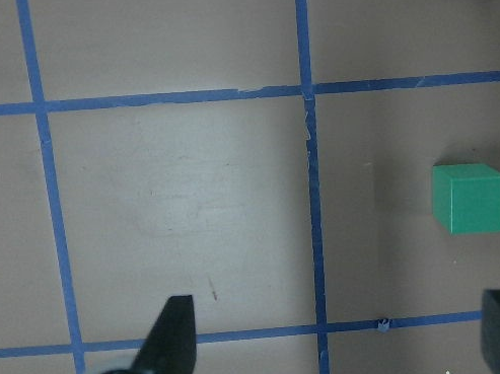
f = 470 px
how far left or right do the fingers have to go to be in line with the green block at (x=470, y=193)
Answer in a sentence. The side offset from the fingertips to the green block at (x=470, y=193) works out to 13.4 centimetres to the right.
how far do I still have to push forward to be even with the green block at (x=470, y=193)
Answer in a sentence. Counting only the direction the gripper points, the green block at (x=470, y=193) is ahead of the jaw tips by 23.8 centimetres.
